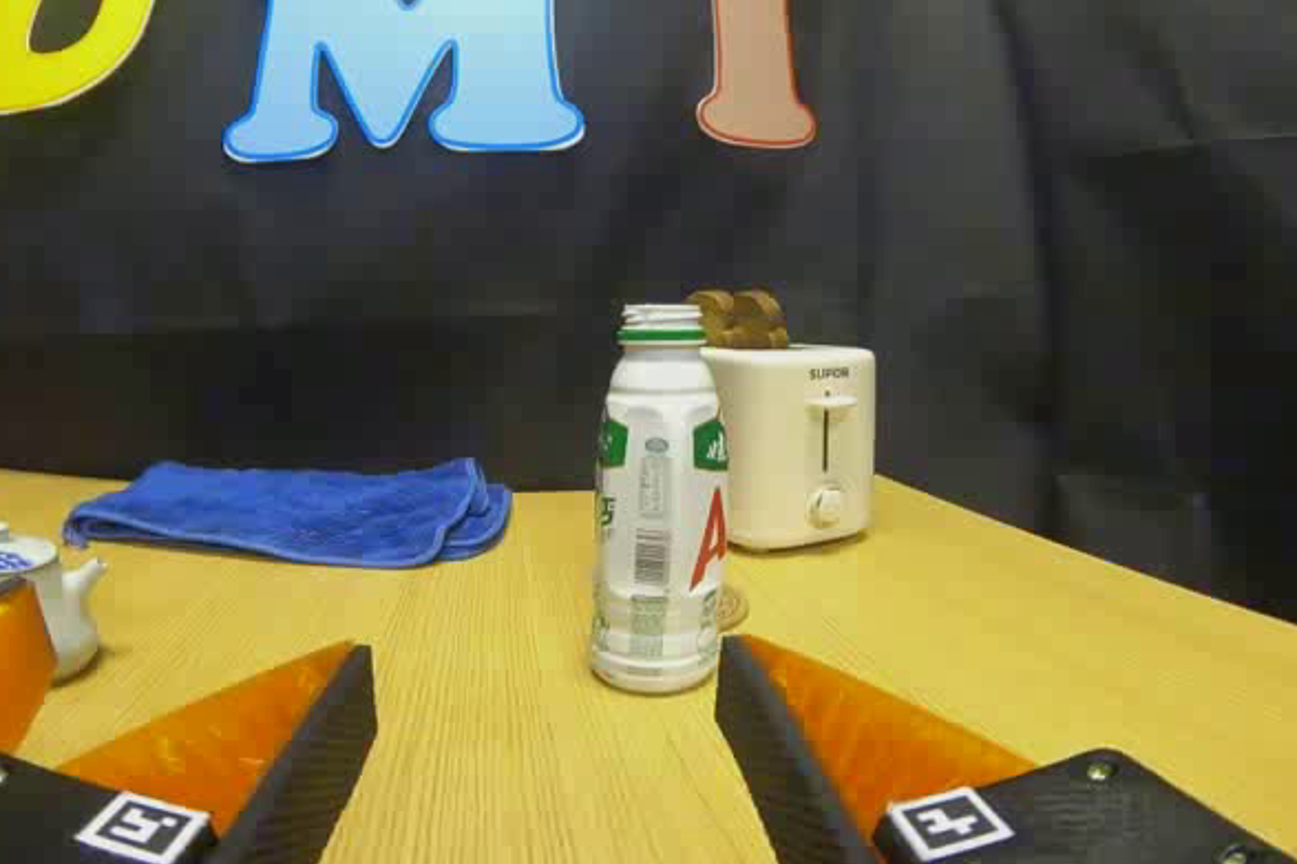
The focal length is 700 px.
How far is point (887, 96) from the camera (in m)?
0.697
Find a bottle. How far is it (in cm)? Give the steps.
Pixel: (659, 500)
Edges: (597, 495), (723, 501)
Size in pixels = √((723 - 597)² + (501 - 495)²) = 126 px
Physical size ≈ 5.7 cm
Depth = focal length × physical size / size in pixels = 700 × 5.7 / 126 = 31.7 cm
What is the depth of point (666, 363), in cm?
30.4
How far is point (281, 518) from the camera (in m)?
0.502
